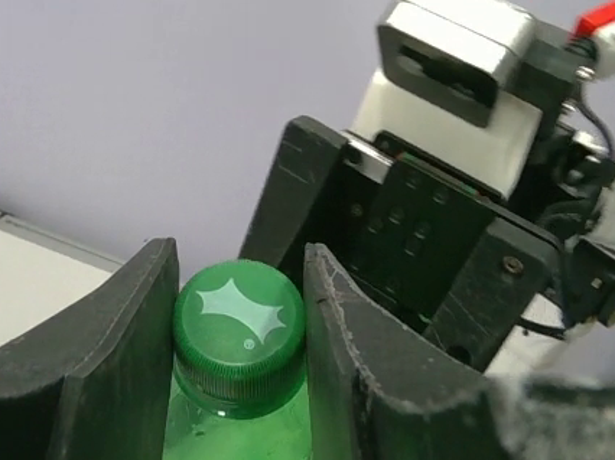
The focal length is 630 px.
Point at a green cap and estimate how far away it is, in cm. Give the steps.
Pixel: (238, 313)
Edge pixels: (238, 260), (238, 417)
Span in pixels = 417 - 260 = 157 px
True span ≈ 3.4 cm
Depth = focal length · true span / span in pixels = 630 · 3.4 / 157 = 13.6 cm
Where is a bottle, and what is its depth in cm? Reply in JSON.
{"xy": [238, 450], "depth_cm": 14.6}
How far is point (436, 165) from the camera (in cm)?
22.1
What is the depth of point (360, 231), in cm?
22.9
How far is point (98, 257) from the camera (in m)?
1.012
